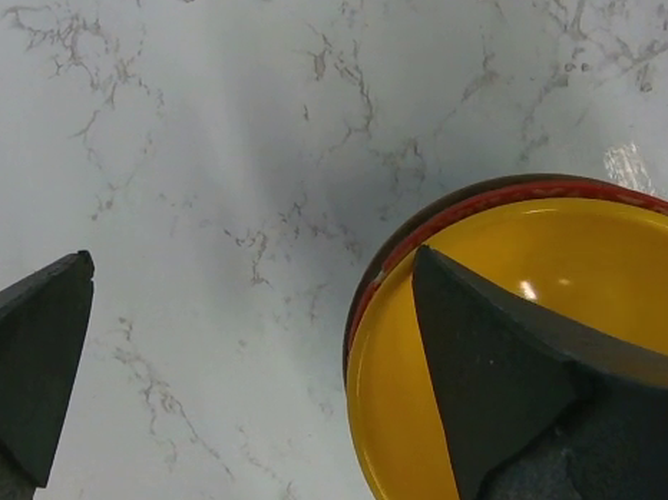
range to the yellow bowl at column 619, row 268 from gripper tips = 106mm
